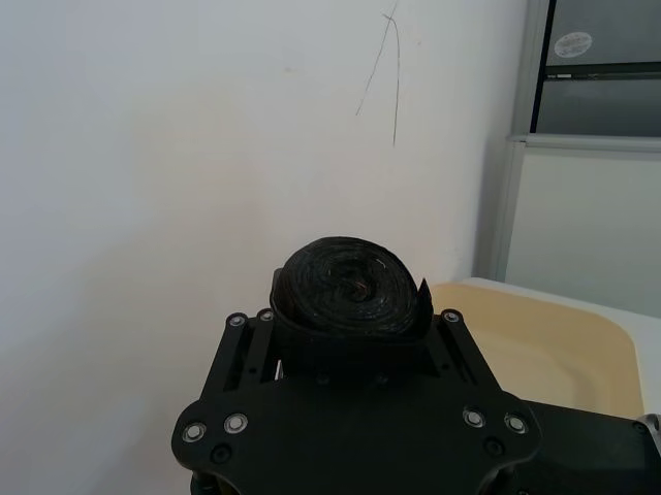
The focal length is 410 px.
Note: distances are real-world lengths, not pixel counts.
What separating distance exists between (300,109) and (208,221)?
0.10 metres

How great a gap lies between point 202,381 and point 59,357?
0.09 m

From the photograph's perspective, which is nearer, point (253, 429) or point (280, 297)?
point (253, 429)

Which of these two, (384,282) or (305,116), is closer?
(384,282)

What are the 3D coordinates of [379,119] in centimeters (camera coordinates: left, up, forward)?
(-4.5, 11.8, 37.0)

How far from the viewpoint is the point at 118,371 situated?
18.7 cm

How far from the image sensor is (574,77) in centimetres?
120.0

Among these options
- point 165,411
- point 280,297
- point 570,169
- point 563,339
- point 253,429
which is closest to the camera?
point 253,429

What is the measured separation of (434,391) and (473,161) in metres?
0.67

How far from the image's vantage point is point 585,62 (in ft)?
3.86

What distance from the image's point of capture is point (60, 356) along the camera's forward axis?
16.3 cm

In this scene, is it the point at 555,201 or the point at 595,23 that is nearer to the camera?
the point at 555,201

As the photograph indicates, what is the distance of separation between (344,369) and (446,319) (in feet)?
0.16

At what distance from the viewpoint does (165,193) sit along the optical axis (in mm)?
196

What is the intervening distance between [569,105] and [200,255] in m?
1.36

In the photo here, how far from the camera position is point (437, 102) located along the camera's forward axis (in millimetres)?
490

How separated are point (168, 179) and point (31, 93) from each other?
0.07 m

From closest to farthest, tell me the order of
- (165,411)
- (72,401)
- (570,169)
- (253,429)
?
1. (253,429)
2. (72,401)
3. (165,411)
4. (570,169)

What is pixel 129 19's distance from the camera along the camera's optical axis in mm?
164

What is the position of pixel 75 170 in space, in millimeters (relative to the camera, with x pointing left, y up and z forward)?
(100, 31, 158)

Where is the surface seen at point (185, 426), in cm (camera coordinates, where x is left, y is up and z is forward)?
(3.6, -4.4, 10.0)

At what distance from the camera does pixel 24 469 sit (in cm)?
15.7

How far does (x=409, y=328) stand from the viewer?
0.13m
